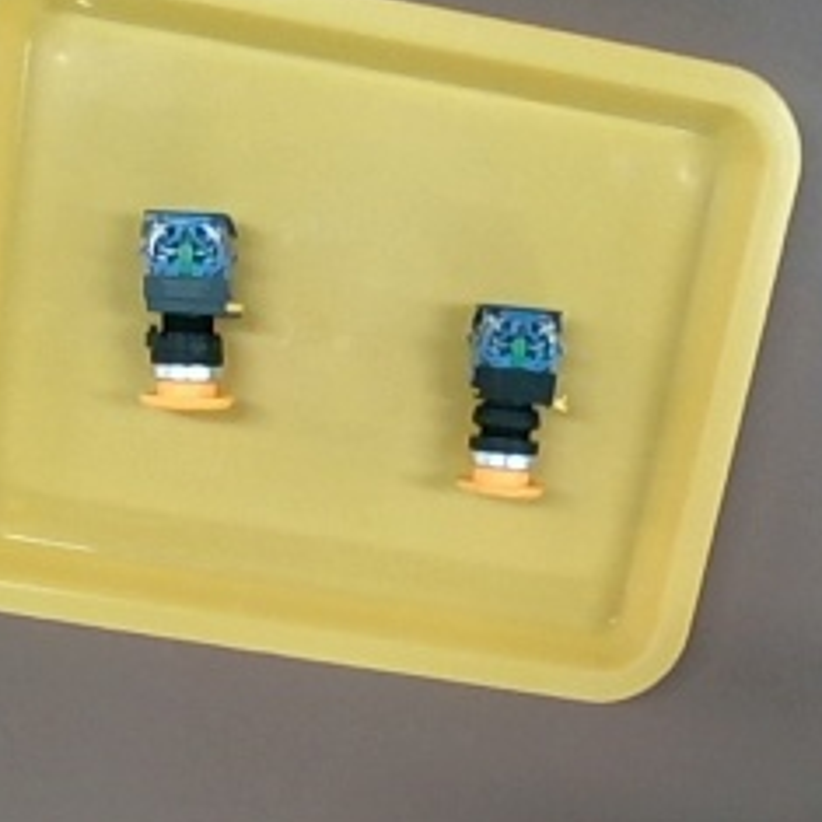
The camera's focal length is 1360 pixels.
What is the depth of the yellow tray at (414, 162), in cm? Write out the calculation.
Physical span ~ 26.5 cm
Edges: (280, 653), (389, 1)
Apparent span = sqrt((389 - 280)**2 + (653 - 1)**2) = 661 px
Distance = focal length * physical span / apparent span = 1360 * 26.5 / 661 = 54.5 cm
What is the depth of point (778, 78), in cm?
54.8
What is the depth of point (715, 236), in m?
0.562
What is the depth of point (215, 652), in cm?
60.5
